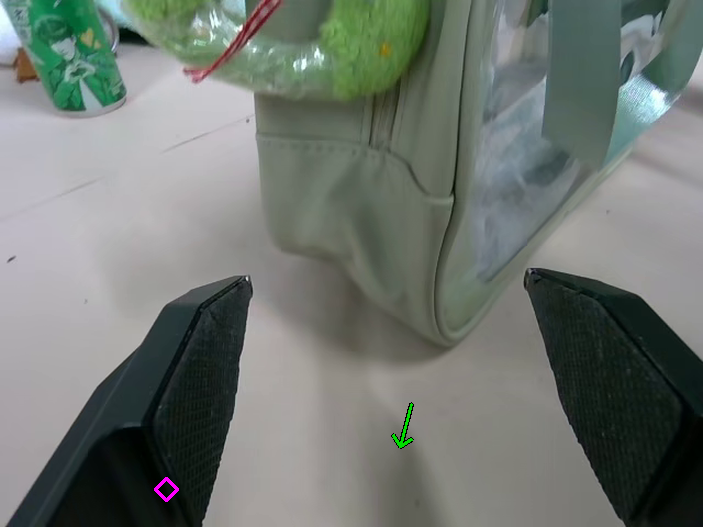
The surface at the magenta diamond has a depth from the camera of 61 millimetres.
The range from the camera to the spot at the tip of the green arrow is 146 millimetres.
